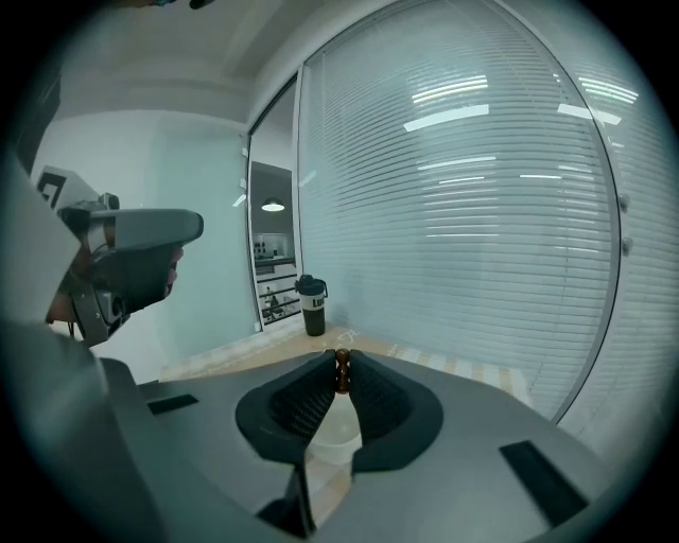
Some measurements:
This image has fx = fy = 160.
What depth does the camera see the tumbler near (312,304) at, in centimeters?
~50.7 cm.
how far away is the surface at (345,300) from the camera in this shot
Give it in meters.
~0.593 m.
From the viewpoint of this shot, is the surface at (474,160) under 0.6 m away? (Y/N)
Y.
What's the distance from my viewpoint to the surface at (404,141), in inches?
~14.4 in.
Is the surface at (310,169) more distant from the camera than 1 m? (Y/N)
N.
